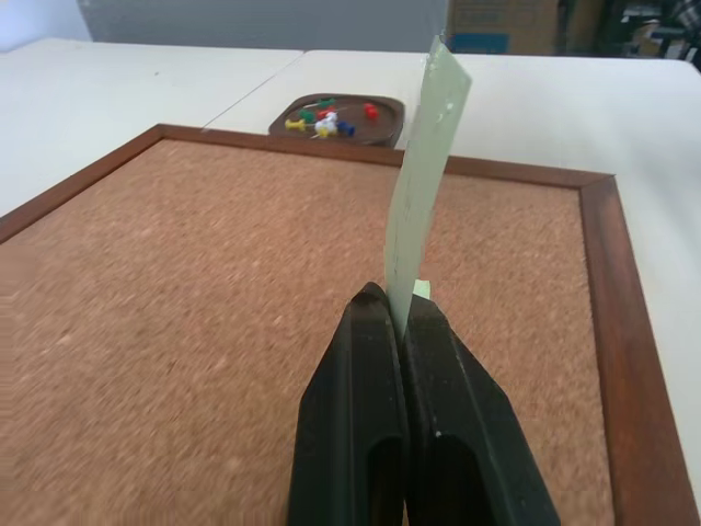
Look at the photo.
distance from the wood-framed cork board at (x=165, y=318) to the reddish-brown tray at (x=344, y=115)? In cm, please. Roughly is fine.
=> They're about 21 cm apart.
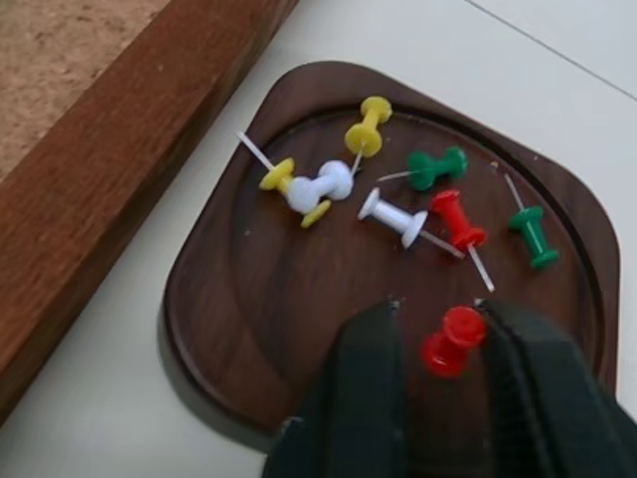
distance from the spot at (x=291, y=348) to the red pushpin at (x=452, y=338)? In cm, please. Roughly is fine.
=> They're about 3 cm apart.
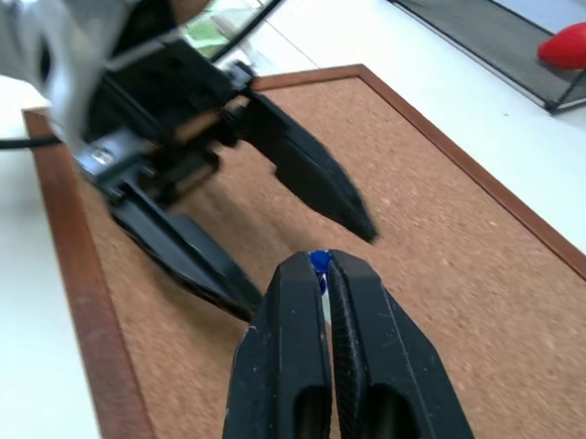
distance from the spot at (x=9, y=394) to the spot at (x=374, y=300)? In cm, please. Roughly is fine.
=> They're about 16 cm apart.
